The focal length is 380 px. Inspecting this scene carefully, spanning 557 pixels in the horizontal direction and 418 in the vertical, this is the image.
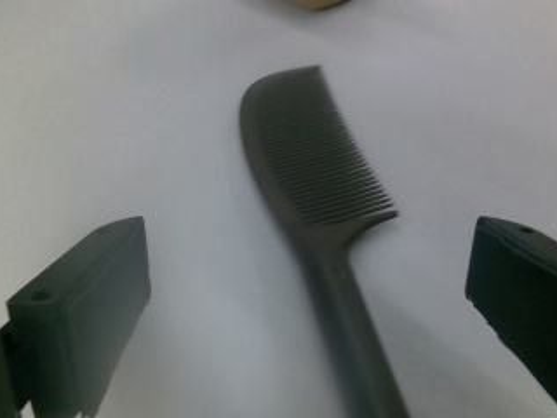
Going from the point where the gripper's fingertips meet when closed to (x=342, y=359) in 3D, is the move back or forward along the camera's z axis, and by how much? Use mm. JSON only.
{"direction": "forward", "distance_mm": 23}

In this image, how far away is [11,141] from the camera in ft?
0.708

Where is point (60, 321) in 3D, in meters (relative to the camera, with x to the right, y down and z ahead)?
(-0.035, 0.018, 0.060)

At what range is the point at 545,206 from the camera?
156 millimetres

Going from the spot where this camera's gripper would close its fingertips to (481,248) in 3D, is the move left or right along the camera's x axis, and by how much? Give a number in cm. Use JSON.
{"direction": "right", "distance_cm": 4.1}

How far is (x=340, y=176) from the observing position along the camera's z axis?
6.71 inches

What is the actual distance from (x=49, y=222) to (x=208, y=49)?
137 millimetres

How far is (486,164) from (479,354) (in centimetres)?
8.3

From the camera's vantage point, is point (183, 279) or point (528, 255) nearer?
point (528, 255)

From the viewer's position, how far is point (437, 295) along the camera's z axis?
14.4cm

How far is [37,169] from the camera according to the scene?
20.2 cm

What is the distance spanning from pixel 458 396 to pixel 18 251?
195 mm

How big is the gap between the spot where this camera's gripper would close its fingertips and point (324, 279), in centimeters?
4.0

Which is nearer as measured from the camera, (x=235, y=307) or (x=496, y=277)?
(x=496, y=277)

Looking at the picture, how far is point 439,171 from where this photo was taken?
0.559 ft

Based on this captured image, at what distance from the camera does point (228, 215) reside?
0.566 ft

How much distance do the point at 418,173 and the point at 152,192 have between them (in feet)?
0.413

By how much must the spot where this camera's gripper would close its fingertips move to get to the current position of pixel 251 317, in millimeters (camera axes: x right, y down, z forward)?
(-18, 36, 35)

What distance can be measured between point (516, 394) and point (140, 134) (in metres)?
0.201

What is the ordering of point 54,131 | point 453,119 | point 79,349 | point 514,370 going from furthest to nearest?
point 54,131 → point 453,119 → point 514,370 → point 79,349

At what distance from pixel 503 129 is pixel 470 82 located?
0.110 ft

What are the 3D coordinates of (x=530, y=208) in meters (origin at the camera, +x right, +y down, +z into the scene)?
(0.104, 0.000, 0.156)

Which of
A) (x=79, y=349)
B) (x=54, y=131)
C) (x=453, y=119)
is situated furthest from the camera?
(x=54, y=131)

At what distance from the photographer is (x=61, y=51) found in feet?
0.837

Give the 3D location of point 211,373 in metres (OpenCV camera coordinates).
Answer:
(-0.025, 0.061, 0.139)

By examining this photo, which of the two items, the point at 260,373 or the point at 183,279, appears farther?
the point at 183,279

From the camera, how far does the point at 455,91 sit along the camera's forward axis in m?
0.193
